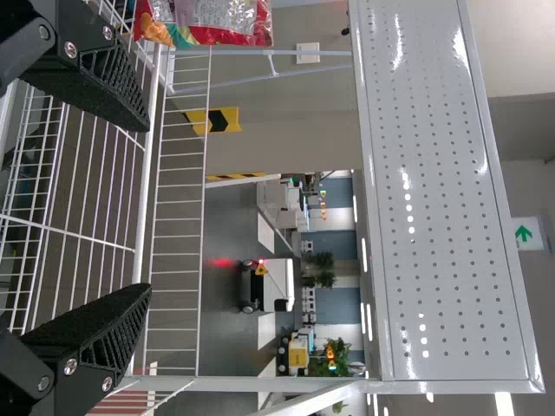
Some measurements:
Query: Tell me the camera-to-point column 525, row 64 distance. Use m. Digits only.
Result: 1.555
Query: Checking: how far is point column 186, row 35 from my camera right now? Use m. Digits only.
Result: 0.543
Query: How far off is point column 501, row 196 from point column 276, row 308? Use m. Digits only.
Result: 4.320
